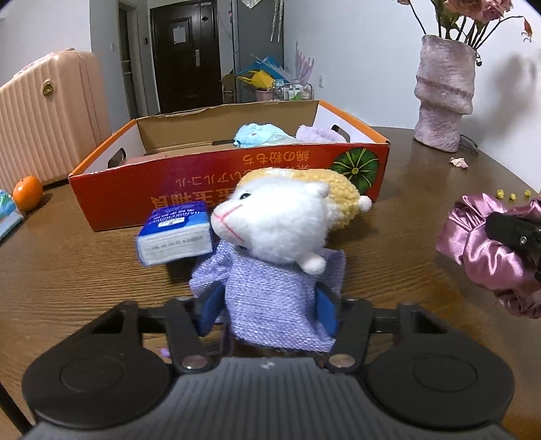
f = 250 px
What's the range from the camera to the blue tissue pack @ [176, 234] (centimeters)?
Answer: 16.1 cm
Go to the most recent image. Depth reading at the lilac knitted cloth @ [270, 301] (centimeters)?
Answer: 12.4 cm
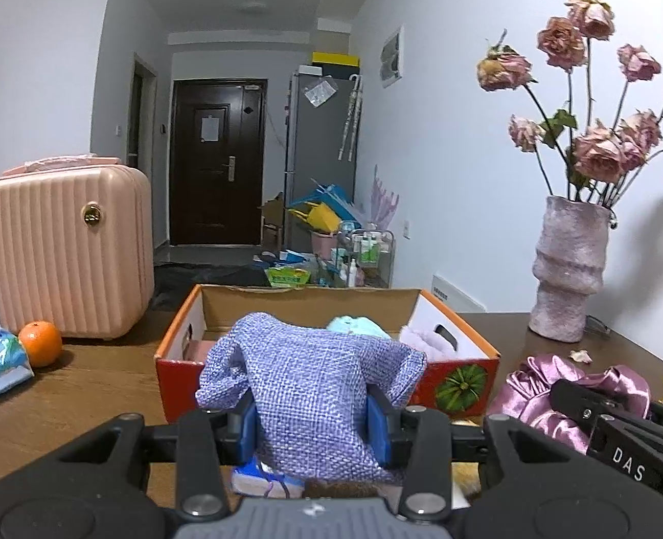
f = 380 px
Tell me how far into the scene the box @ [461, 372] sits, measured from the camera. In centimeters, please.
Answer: 34.2 cm
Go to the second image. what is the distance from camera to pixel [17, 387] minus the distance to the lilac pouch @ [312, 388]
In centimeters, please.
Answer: 19.0 cm
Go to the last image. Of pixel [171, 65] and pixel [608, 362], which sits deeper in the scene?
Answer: pixel [171, 65]
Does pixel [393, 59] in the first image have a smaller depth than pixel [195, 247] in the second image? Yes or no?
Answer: yes
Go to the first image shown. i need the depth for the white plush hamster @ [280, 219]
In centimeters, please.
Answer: 12.1 cm
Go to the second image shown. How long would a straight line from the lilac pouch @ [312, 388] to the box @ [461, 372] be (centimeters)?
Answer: 25.9 cm
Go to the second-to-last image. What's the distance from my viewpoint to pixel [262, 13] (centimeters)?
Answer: 202.4 cm
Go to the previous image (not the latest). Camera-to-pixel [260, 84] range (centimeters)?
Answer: 220.6 cm
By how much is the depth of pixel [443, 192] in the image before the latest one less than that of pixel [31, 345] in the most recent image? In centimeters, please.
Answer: 5.9 cm
